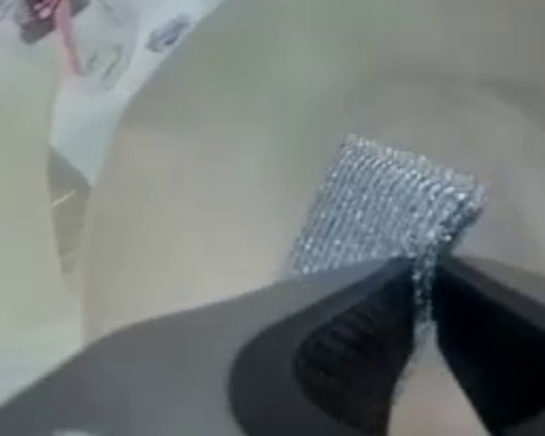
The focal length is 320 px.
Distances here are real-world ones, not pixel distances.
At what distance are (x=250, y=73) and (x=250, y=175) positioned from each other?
6.4 cm

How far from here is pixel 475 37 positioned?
5.47 inches

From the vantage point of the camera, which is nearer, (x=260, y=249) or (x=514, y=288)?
(x=514, y=288)

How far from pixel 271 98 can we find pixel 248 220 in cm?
7.8

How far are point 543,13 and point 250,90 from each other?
0.608 feet

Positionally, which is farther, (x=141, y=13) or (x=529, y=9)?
(x=141, y=13)

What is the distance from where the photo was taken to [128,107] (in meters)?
0.186

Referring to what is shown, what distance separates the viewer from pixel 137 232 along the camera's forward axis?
0.187m

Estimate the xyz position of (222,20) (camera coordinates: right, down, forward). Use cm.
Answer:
(-3.9, -11.4, 18.0)

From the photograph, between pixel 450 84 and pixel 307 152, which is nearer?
pixel 450 84

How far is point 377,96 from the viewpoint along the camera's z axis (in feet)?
0.640

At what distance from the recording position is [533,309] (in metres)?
0.064

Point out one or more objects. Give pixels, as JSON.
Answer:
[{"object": "scrubber", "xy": [382, 205]}]

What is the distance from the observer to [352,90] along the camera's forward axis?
200mm

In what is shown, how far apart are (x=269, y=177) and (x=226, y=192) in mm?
28

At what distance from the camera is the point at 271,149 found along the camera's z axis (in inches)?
8.42

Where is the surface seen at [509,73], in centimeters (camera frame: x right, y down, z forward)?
(13.3, -7.8, 13.6)

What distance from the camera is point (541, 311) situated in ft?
0.202
